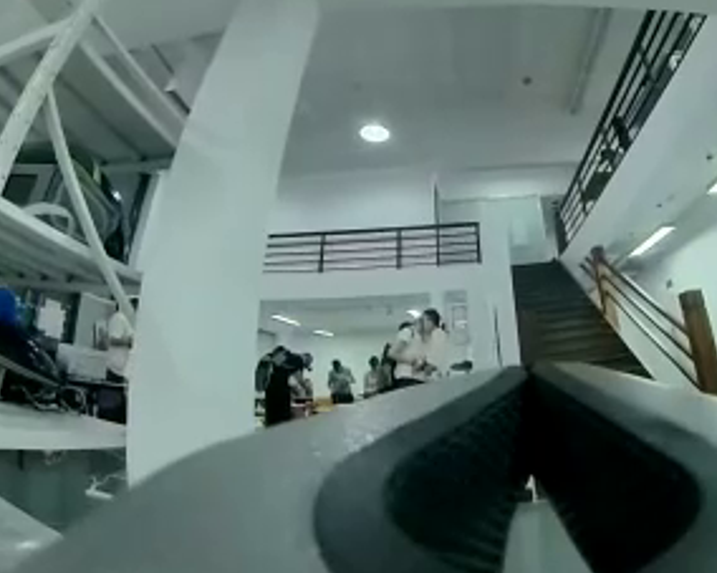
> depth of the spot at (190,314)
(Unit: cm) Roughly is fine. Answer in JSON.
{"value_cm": 103}
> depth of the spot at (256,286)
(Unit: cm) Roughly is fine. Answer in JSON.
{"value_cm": 118}
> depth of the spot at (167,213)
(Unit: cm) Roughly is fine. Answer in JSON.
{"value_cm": 108}
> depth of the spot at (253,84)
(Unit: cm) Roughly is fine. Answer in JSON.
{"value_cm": 116}
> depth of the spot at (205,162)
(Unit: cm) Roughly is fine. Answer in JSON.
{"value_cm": 110}
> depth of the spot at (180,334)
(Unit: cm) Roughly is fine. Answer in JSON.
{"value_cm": 101}
